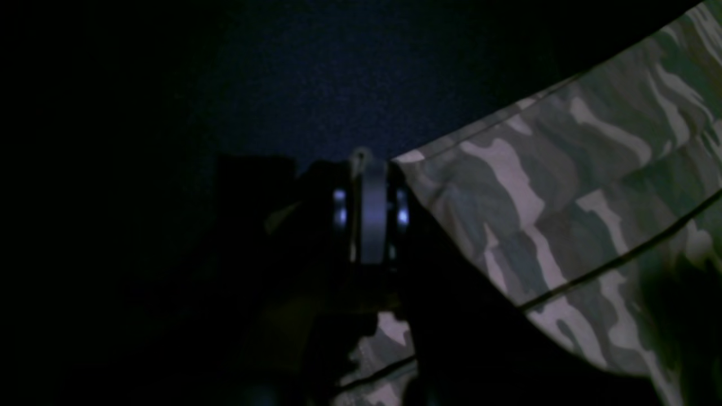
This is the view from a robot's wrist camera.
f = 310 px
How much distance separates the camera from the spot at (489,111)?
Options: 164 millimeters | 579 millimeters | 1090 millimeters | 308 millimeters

164 millimeters

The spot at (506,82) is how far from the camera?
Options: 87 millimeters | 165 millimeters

165 millimeters

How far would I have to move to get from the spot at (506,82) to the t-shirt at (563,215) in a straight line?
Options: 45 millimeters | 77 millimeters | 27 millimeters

77 millimeters

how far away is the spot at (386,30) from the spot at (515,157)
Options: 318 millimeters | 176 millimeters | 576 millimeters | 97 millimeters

97 millimeters

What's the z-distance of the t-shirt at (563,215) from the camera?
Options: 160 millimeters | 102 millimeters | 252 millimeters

160 millimeters

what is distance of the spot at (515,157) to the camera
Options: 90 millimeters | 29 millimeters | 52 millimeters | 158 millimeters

158 millimeters

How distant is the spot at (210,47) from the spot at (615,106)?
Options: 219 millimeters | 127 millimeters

219 millimeters

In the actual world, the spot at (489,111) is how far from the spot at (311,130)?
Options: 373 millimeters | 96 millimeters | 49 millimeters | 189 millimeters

96 millimeters

